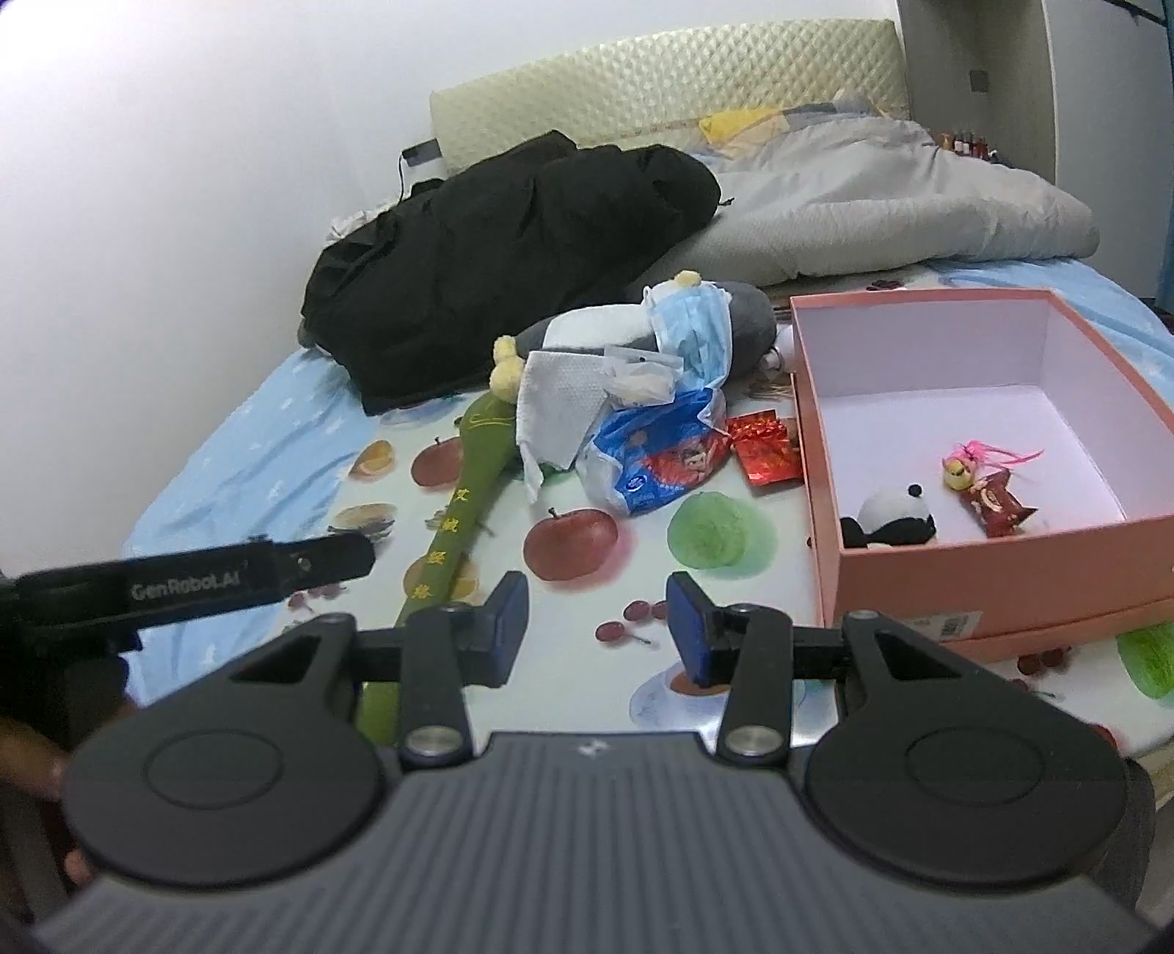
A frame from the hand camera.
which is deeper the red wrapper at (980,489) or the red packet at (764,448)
the red packet
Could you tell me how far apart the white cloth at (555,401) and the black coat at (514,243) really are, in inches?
12.8 in
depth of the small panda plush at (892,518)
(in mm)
330 mm
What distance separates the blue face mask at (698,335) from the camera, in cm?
53.5 cm
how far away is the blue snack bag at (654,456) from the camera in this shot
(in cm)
51.0 cm
